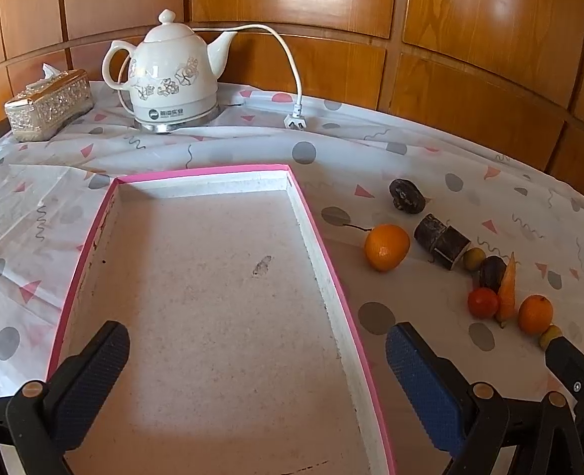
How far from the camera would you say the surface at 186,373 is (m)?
0.170 metres from the camera.

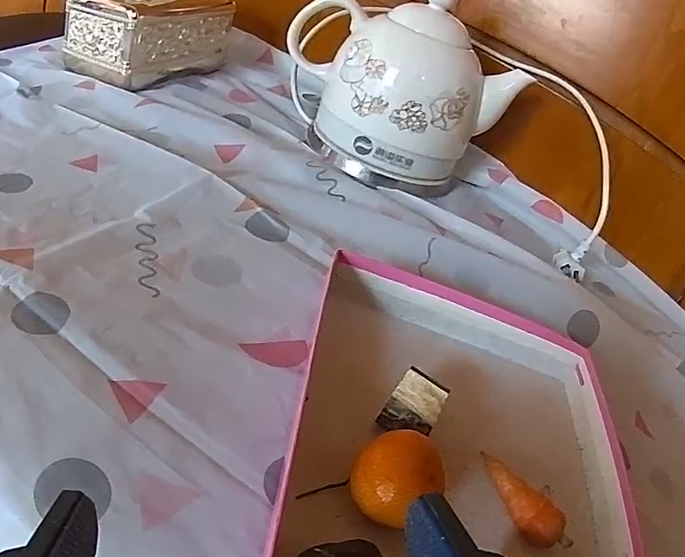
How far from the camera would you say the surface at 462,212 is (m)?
0.495 metres from the camera.

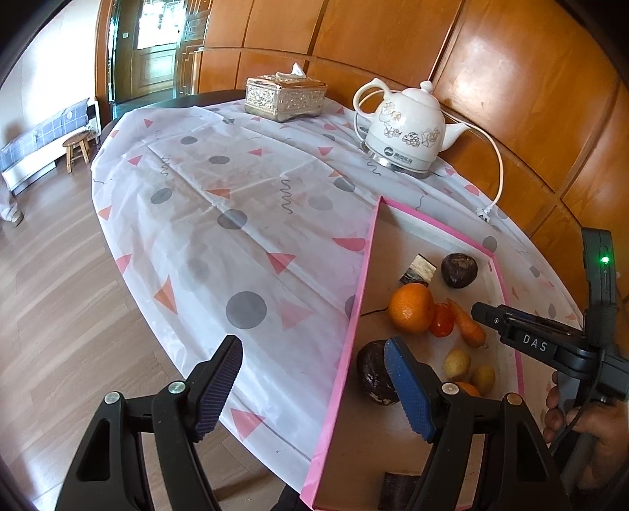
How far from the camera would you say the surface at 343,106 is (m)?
0.538 metres from the camera.

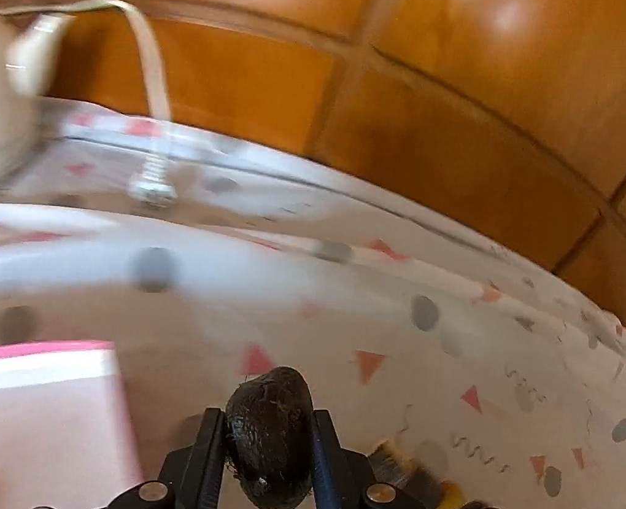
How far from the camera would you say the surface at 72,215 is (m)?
0.217 metres from the camera.

